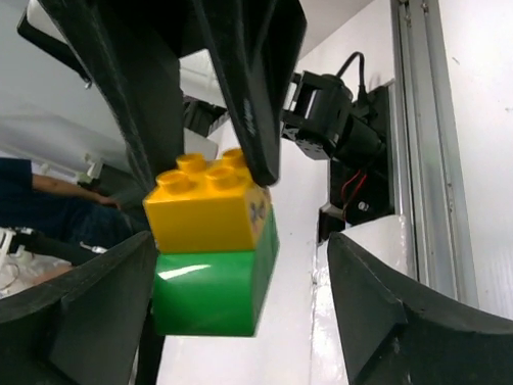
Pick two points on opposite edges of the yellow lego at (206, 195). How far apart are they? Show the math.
Actual size ≈ 3.1 cm
Edge pixels: (204, 158), (210, 251)
Apparent size = √((210 - 204)² + (251 - 158)²) = 93 px
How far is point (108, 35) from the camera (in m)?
0.125
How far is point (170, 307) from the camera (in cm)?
12.3
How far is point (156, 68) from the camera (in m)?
0.148
